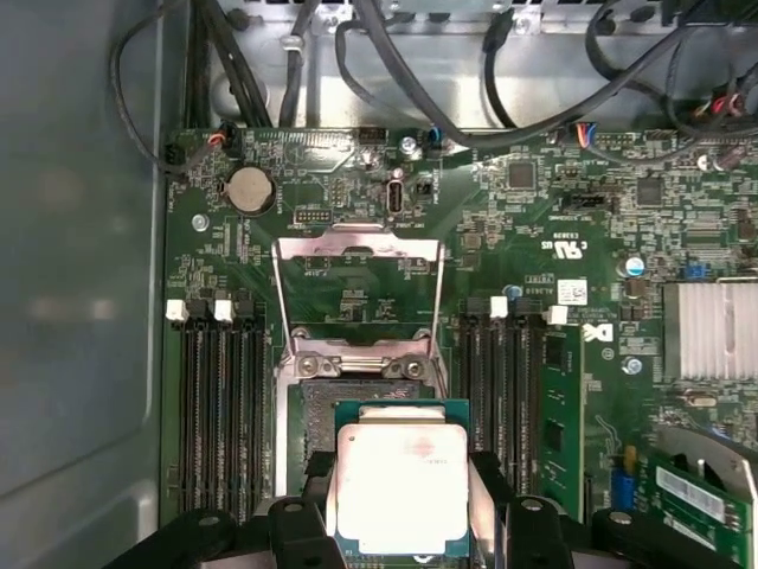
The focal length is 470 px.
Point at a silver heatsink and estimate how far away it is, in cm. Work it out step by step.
Location: (712, 317)
Edges: (711, 283), (711, 378)
Size in the image = 378 − 283 = 95 px
Actual size ≈ 4.0 cm
Distance from the camera = focal length × actual size / size in the image = 470 × 4.0 / 95 = 19.8 cm
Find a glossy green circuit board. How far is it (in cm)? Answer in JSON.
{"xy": [543, 222], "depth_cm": 21.2}
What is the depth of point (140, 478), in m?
0.198
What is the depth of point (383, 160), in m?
0.214
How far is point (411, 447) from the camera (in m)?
0.154
